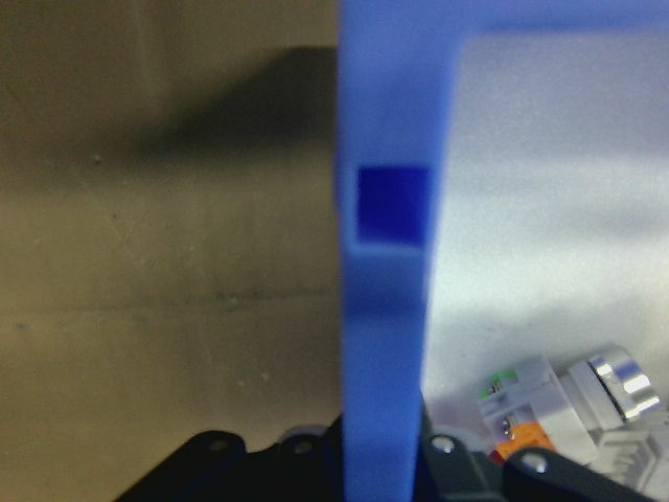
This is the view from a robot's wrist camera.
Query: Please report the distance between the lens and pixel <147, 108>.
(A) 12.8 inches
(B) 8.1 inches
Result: B
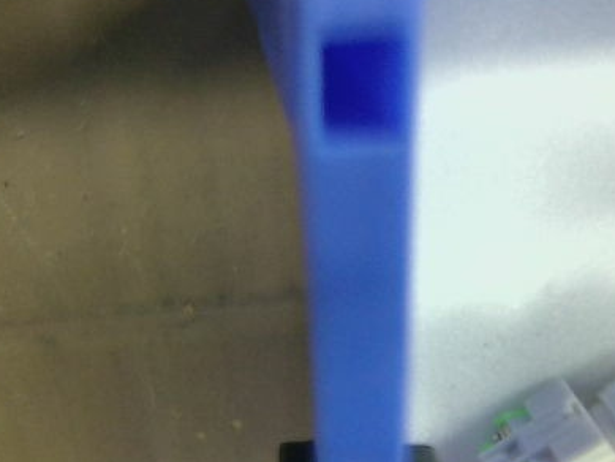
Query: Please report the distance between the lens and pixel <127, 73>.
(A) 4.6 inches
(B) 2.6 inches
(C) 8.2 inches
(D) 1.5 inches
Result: C
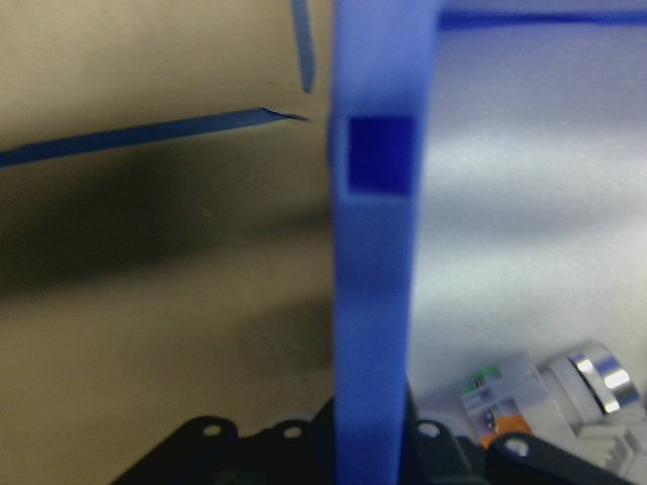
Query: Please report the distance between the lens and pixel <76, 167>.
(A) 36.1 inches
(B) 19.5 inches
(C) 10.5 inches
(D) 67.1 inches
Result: C
